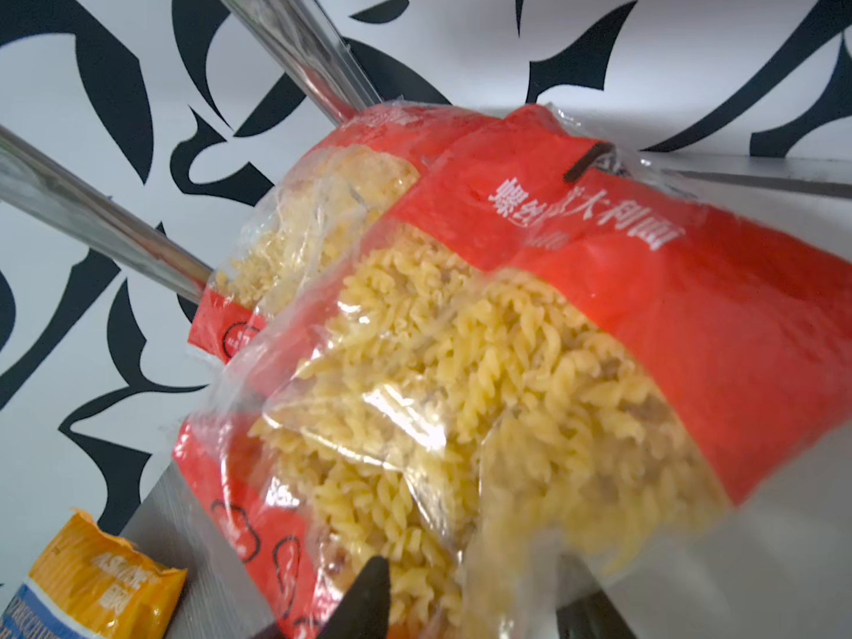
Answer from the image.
**To get the tool pointing straight at the bag @ x=364, y=166, which way do I go and by how much? (in mm)**
53 mm to the left and 75 mm up.

**Along the gripper's forward direction, how far do the fingertips have left to the bag @ x=364, y=166? (in mm)**
About 154 mm.

**to point at the packet @ x=75, y=636 how must the gripper move in left right and up down
(in mm)**
293 mm to the left and 223 mm down.

**Depth estimate for the packet @ x=75, y=636, please. (in mm)**
About 290 mm.

